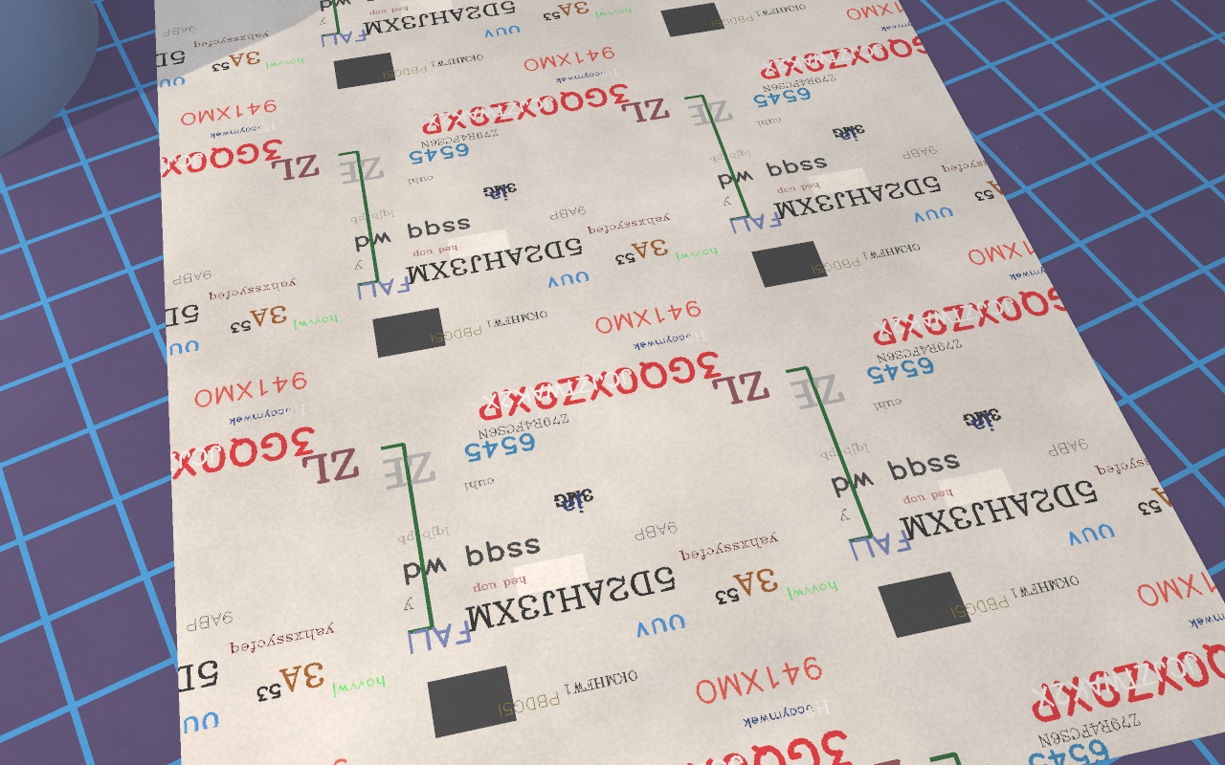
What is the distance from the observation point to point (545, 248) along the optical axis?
0.33m

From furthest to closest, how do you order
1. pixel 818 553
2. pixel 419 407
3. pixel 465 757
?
pixel 419 407 → pixel 818 553 → pixel 465 757

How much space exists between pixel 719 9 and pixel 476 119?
81 mm

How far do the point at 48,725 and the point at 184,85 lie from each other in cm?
18.2

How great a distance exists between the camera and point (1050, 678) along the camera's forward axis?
26.1 cm

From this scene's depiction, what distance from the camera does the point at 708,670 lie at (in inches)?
10.35

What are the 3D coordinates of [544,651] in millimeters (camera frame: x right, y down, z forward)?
(-14, 54, 266)

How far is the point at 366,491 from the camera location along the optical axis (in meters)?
0.29

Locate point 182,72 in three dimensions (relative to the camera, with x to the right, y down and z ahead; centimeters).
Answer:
(-11.9, -8.6, 36.6)

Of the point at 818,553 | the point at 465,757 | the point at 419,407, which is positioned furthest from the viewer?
the point at 419,407

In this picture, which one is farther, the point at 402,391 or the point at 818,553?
the point at 402,391

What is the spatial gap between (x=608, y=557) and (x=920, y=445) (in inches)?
2.93

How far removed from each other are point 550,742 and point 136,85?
22.1 cm

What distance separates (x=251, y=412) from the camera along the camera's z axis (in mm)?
300

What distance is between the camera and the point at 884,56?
36.7 cm

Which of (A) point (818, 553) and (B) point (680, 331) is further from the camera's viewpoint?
(B) point (680, 331)

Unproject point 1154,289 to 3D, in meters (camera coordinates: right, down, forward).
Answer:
(0.131, -0.023, 0.319)

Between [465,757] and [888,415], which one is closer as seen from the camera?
[465,757]

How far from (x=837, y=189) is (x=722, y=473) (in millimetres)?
91

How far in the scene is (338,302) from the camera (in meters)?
0.32

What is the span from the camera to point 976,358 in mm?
307

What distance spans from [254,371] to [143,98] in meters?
0.10

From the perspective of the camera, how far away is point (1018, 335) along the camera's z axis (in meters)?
0.31
